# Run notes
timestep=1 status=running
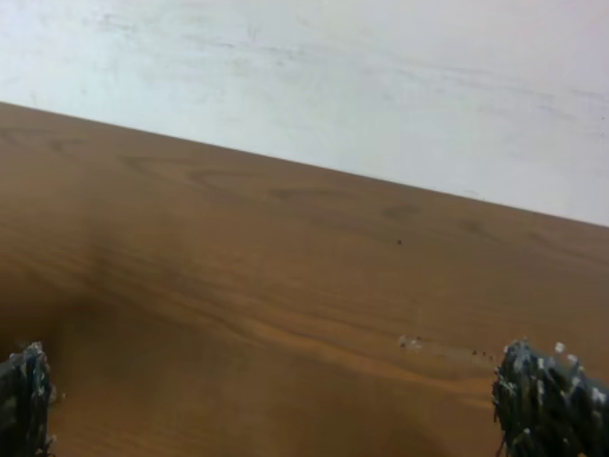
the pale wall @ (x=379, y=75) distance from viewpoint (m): 0.56
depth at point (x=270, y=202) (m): 0.51
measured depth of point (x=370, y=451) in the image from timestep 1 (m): 0.27
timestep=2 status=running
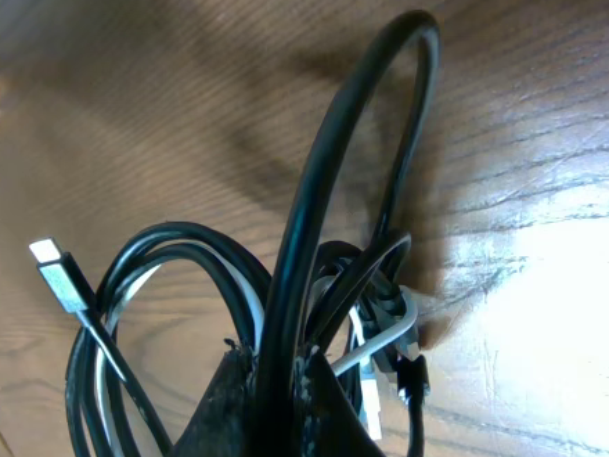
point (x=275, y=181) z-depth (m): 0.19
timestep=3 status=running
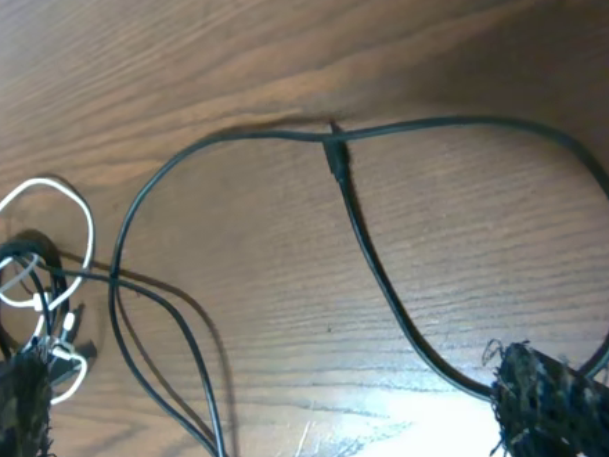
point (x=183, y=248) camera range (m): 0.30
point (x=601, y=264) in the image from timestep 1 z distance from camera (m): 0.51
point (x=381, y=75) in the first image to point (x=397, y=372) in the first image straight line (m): 0.37
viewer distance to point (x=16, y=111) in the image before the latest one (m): 0.29
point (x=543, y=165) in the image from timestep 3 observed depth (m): 0.22
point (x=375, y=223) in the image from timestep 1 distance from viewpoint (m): 0.51
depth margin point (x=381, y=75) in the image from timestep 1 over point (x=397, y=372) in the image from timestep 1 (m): 0.23
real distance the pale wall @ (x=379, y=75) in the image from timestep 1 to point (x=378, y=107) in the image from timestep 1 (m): 0.04
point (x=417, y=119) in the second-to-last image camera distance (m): 0.15
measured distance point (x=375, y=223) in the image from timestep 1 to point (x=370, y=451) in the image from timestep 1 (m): 0.28
